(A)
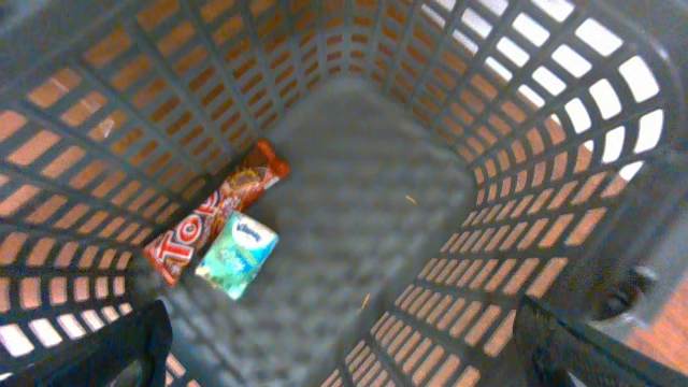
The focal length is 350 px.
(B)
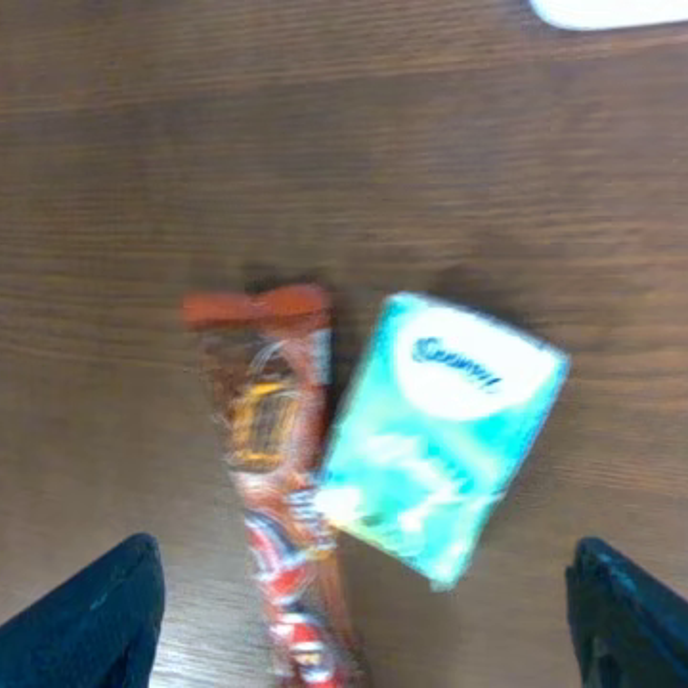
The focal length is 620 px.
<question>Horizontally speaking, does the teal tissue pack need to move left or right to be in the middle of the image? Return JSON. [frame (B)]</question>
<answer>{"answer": "left"}</answer>
